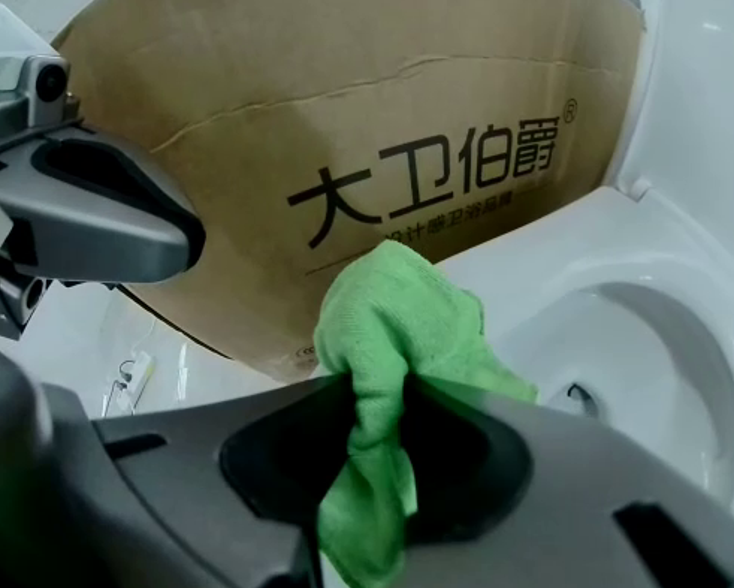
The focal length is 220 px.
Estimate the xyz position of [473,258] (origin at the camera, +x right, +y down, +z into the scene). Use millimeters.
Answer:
(76, -25, 151)

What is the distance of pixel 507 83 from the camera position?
0.14m

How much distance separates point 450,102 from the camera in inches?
5.93

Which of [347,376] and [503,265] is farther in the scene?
[503,265]

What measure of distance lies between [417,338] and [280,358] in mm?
355

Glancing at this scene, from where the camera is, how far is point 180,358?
2.535 feet

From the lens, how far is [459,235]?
0.28 m

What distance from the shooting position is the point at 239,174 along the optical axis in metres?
0.15

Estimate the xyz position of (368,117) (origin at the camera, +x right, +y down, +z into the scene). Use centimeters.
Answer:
(0.0, -14.0, 14.8)

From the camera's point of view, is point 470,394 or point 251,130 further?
point 251,130

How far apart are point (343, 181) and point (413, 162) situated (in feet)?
0.23

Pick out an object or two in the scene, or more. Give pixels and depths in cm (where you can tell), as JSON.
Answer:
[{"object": "white toilet seat", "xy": [673, 262]}, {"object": "big cardboard box", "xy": [343, 115], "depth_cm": 14.3}, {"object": "green cloth", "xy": [389, 338], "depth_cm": 9.8}]

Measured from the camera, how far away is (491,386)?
0.334 ft

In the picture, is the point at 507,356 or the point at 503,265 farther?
the point at 507,356

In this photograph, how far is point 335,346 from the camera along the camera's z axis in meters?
0.10

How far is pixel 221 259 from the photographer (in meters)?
0.21

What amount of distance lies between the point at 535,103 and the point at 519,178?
3.85 inches

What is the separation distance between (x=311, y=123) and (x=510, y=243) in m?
0.18
